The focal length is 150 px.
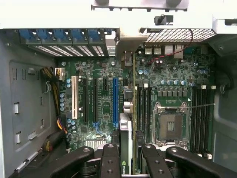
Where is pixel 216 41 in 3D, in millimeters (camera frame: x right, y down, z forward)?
(154, -78, 227)

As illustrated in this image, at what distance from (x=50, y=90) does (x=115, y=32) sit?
0.157m

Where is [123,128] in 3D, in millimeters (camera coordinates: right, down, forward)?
(5, 36, 136)

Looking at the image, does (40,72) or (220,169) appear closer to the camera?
(220,169)

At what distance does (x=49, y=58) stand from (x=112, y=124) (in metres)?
0.178

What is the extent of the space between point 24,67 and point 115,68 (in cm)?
15.9

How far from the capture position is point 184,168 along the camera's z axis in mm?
93

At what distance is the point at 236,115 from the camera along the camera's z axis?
0.252 m

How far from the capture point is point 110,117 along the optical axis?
303 mm

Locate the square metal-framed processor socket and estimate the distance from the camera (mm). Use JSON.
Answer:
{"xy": [170, 126], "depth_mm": 305}

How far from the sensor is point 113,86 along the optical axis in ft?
0.967

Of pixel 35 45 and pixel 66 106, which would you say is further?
pixel 66 106

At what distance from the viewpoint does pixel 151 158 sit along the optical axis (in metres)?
0.088

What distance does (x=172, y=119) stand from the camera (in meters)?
0.303

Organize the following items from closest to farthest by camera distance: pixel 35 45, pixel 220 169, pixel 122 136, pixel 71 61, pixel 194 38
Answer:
pixel 220 169
pixel 122 136
pixel 35 45
pixel 194 38
pixel 71 61

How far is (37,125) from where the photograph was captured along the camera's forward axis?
0.229 meters

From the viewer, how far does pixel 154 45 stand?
27.7 cm

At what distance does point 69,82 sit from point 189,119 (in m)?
0.260
